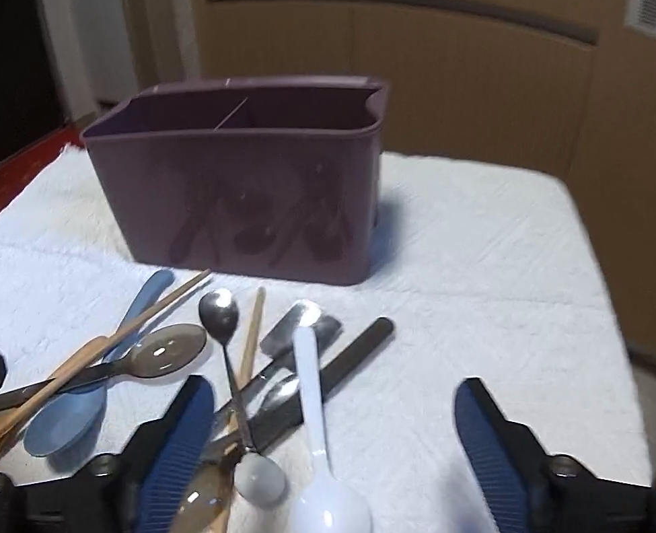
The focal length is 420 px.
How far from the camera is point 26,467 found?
0.16 m

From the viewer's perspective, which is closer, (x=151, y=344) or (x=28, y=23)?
(x=151, y=344)

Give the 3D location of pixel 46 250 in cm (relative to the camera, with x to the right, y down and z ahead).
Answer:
(-24.6, -1.4, 30.2)

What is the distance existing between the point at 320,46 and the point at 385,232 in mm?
634

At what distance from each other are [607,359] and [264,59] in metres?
0.91

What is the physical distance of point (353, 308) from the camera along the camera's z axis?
245 millimetres

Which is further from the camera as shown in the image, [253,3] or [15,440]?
[253,3]

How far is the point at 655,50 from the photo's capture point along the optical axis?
0.39 metres

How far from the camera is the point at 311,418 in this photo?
18.5 centimetres

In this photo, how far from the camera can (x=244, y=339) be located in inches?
9.13

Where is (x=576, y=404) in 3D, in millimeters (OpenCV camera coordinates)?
(134, 74, 185)

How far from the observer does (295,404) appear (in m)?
0.19

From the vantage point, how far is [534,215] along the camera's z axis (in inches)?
11.97

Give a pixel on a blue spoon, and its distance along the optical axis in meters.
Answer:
[69,420], 0.179 meters

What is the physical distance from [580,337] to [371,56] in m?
0.66

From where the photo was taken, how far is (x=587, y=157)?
56.2cm

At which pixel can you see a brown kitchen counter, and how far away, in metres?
(466,17), 0.553 metres

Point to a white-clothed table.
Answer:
(500, 286)

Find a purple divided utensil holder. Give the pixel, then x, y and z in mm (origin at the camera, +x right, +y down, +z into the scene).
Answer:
(244, 178), at (-45, -47, 215)

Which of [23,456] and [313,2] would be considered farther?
[313,2]

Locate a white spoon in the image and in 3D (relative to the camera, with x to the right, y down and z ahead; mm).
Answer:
[325, 494], at (-1, 100, 161)

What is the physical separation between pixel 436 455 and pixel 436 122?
65.9 centimetres

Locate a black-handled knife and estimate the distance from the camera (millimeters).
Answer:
(332, 373), 205 millimeters
